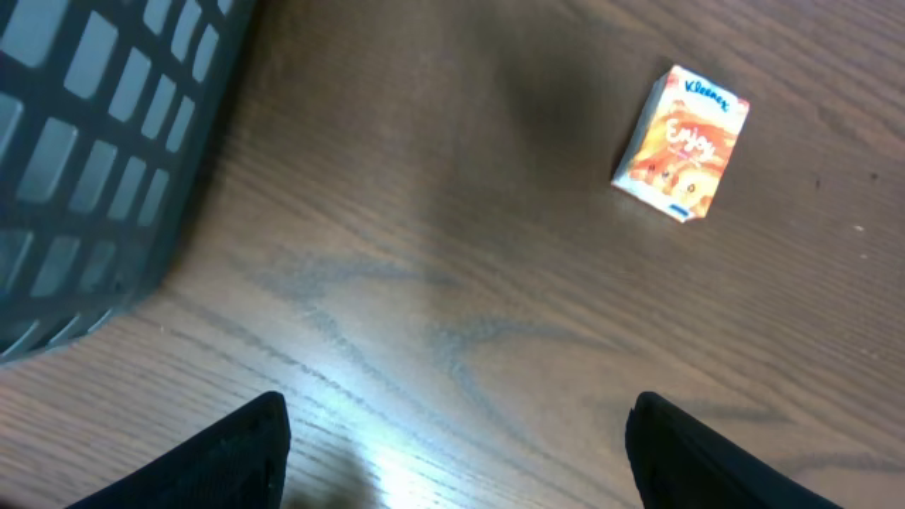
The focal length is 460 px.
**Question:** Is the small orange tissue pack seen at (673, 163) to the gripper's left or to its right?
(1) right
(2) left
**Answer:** 1

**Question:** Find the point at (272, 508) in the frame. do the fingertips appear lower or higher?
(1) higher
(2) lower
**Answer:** 1

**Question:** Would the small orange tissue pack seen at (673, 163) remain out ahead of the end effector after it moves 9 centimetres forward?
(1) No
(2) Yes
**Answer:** 2

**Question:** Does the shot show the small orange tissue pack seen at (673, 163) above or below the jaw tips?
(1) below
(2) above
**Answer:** 2

